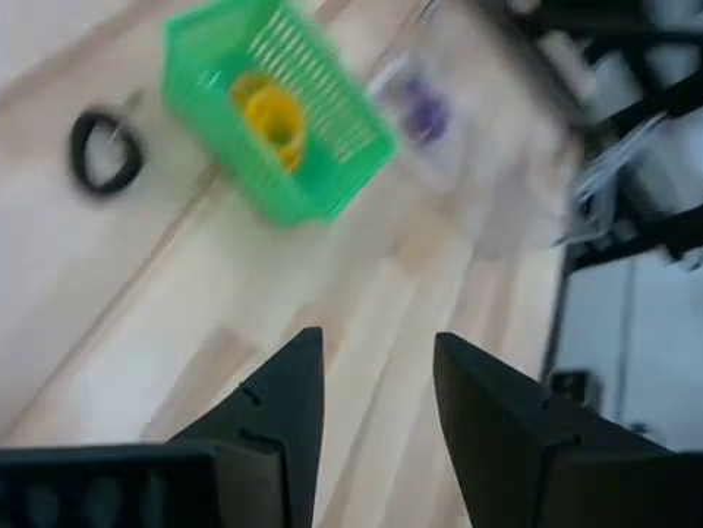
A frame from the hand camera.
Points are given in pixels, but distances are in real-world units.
Query: Tell me how far it is between the spot at (22,125) and the spot at (141,349). Use a full sentence.
Result: Measured in 3D, the distance from the spot at (22,125) to the spot at (141,349) is 0.141 m.
Query: I need the actual distance from the spot at (671,96) to the spot at (394,455), not the on-screen one. Use a full sentence.
Result: The spot at (671,96) and the spot at (394,455) are 0.643 m apart.
Query: Tell me: the spot at (448,41) or the spot at (629,192), which is nearer the camera? Use a full sentence.
Result: Comparing the spot at (448,41) with the spot at (629,192), the nearer to the camera is the spot at (448,41).
Query: Which one is farther, camera-wise: the spot at (141,349) or the spot at (394,455)? Use a full sentence.
Result: Of the spot at (141,349) and the spot at (394,455), the one with the larger depth is the spot at (394,455).
Query: Estimate the distance from the camera to the spot at (671,96). Use a full sentence.
Result: The z-distance from the camera to the spot at (671,96) is 0.667 m.
